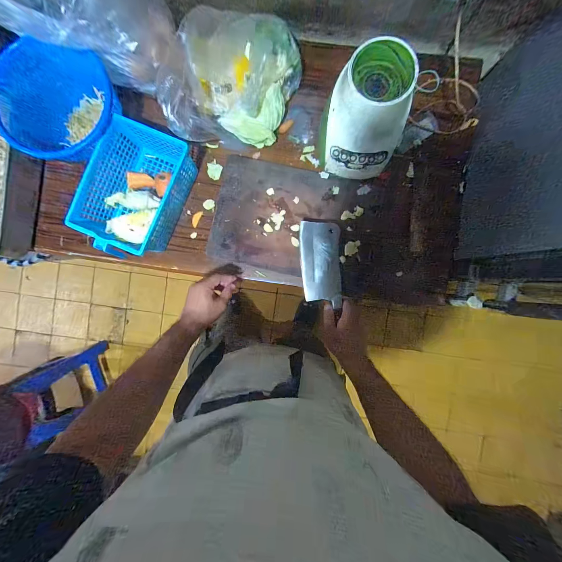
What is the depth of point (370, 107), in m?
0.42
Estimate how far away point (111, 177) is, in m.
0.49
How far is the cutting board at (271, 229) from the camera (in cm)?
57.9
